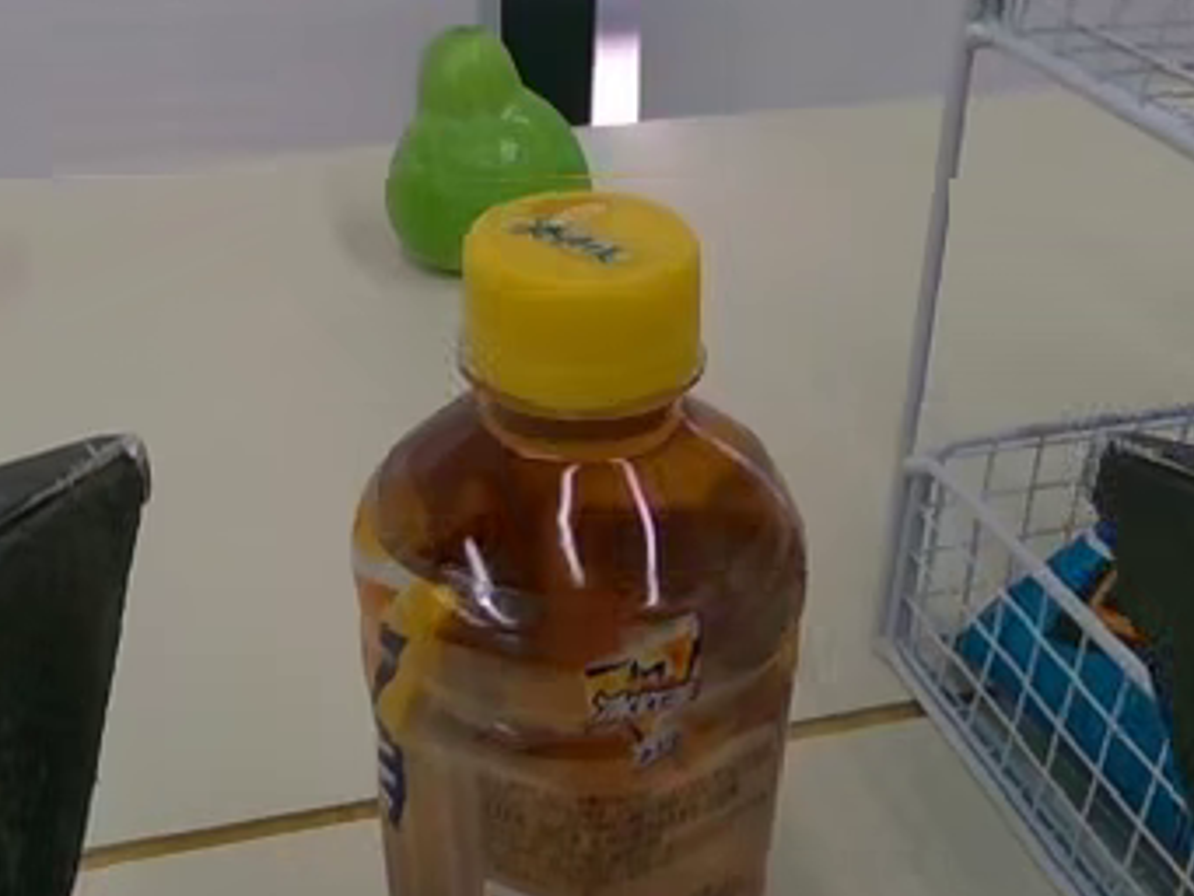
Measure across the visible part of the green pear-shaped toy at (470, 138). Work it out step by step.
Real size ≈ 6.4 cm
Edges: (386, 197), (533, 95)
Size in pixels = √((533 - 386)² + (197 - 95)²) = 179 px
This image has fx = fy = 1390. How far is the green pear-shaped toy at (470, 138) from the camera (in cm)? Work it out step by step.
Distance from the camera = focal length × real size / size in pixels = 1390 × 6.4 / 179 = 49.7 cm
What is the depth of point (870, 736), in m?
0.30
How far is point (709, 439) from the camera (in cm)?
18.3
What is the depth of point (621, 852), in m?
0.19
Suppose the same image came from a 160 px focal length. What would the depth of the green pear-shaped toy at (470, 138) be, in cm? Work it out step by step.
Distance from the camera = focal length × real size / size in pixels = 160 × 6.4 / 179 = 5.7 cm
